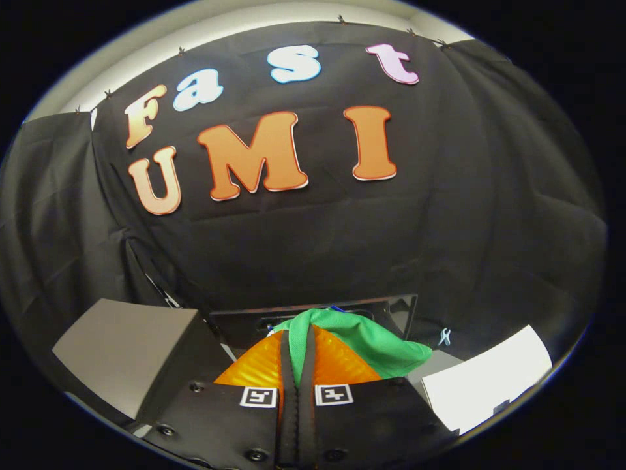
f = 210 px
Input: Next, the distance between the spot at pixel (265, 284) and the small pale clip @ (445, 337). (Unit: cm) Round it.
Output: Looks like 105 cm.
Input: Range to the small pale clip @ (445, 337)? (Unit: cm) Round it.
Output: It's about 89 cm away.
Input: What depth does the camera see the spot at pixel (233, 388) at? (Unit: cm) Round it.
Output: I'd say 6 cm.
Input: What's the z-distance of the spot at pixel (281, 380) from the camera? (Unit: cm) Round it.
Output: It's 7 cm away.
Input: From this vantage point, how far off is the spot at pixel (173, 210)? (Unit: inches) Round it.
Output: Looks like 32 in.
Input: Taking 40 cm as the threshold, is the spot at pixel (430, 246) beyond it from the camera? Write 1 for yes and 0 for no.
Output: 1
